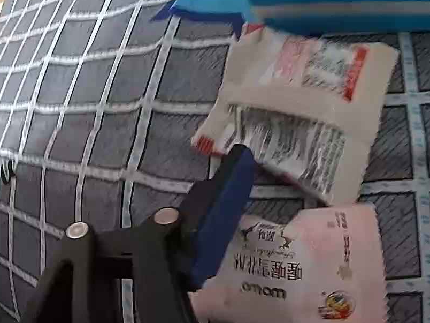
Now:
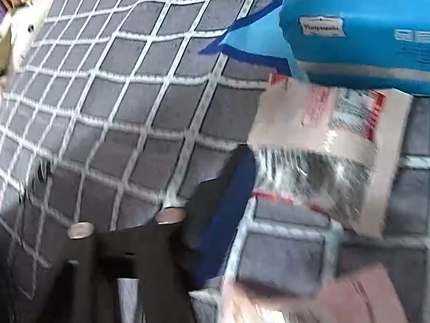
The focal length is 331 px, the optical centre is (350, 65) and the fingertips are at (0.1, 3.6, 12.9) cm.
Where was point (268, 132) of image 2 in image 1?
[237, 91]
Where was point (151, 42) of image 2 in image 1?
[102, 18]
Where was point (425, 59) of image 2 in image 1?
out of view
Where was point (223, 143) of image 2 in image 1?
[181, 106]
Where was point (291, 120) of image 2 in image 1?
[262, 77]
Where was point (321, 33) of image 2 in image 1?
out of view
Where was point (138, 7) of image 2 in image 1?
out of view
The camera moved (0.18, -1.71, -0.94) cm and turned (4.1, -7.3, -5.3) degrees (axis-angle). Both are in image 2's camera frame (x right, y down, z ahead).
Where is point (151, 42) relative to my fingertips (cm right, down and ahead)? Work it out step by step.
Match in image 1: (102, 18)
Lens distortion: too large to triangulate
Depth by eye ≈ 22.5 cm
Right of the camera ≈ -15.6 cm
Down from the camera ≈ -1.8 cm
Offset = (right, down, depth) - fingertips = (-15.6, -1.8, 22.5) - (0.1, 3.6, 12.9) = (-15.7, -5.4, 9.6) cm
Between the fingers? no
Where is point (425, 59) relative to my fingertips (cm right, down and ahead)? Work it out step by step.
Match in image 1: out of view, so can't triangulate
Depth by eye ≈ 13.6 cm
Right of the camera = (x - centre x) · depth / focal length = (425 - 350) · 13.6 / 331 = 3.1 cm
Down from the camera = (y - centre y) · depth / focal length = (59 - 65) · 13.6 / 331 = -0.2 cm
Offset = (right, down, depth) - fingertips = (3.1, -0.2, 13.6) - (0.1, 3.6, 12.9) = (3.0, -3.8, 0.7) cm
Between the fingers? no
